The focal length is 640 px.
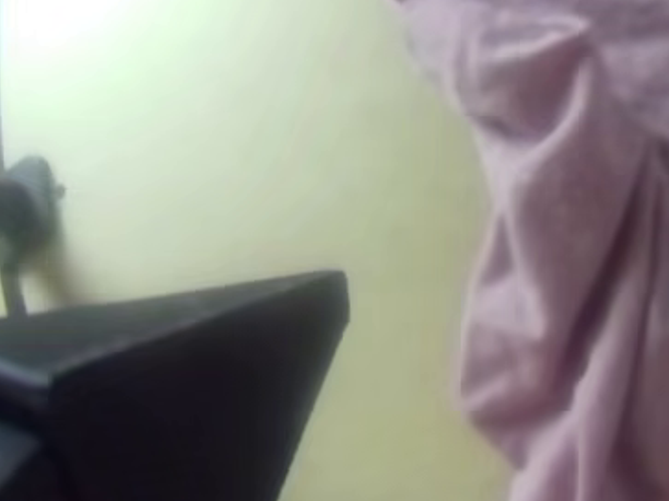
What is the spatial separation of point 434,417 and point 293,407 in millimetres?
117

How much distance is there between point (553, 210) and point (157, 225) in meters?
0.167

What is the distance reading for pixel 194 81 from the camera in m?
0.258

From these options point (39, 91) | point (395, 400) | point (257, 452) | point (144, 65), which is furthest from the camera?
point (39, 91)

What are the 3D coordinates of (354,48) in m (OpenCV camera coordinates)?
(0.006, -0.074, 0.228)

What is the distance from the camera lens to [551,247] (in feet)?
0.546

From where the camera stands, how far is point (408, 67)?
0.717 ft

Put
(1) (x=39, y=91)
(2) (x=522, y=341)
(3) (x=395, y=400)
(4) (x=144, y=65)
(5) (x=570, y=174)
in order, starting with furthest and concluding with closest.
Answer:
(1) (x=39, y=91) > (4) (x=144, y=65) > (3) (x=395, y=400) > (2) (x=522, y=341) > (5) (x=570, y=174)

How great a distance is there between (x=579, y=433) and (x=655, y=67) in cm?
12.3

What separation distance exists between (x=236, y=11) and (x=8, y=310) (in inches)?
7.70

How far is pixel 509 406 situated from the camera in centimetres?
19.6

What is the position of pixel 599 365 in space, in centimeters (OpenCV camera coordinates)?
(7.6, 3.6, 17.4)

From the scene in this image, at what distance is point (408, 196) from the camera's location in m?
0.216

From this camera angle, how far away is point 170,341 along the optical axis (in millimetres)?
73

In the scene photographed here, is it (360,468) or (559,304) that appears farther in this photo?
(360,468)

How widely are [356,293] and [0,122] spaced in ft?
0.761

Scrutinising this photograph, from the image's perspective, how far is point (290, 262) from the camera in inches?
9.23

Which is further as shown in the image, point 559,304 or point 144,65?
point 144,65

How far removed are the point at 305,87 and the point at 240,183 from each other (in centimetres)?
4.5

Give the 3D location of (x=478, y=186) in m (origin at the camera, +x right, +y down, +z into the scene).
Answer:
(0.048, -0.021, 0.206)

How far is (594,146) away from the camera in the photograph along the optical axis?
15.5 centimetres

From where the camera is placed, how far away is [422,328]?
0.699ft

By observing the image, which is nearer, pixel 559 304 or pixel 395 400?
pixel 559 304
